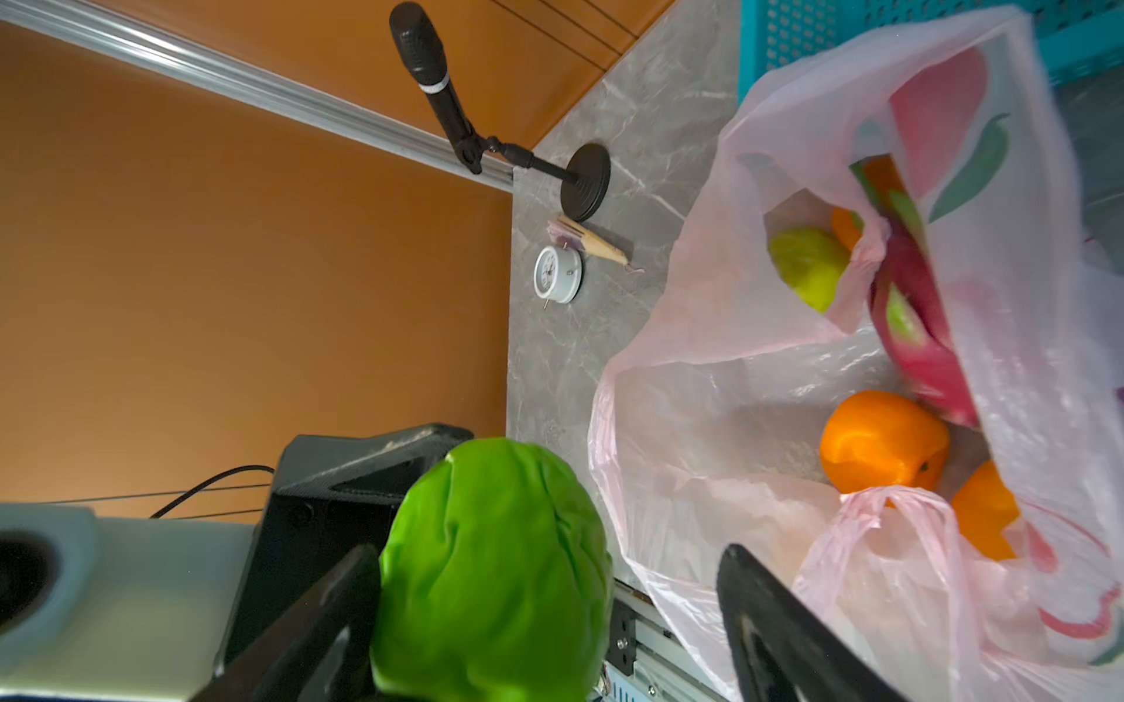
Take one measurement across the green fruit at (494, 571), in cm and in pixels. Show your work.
Actual span ≈ 5.7 cm
Endpoints: (380, 563), (611, 581)
Apparent span = √((611 − 380)² + (581 − 563)²) = 232 px
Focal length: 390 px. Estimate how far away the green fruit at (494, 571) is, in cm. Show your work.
Depth = focal length × actual span ÷ apparent span = 390 × 5.7 ÷ 232 = 9.6 cm
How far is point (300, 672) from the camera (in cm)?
6.6
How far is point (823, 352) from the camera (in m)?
0.339
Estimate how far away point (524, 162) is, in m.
0.580
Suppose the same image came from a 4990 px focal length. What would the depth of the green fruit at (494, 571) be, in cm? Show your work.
Depth = focal length × actual span ÷ apparent span = 4990 × 5.7 ÷ 232 = 122.6 cm
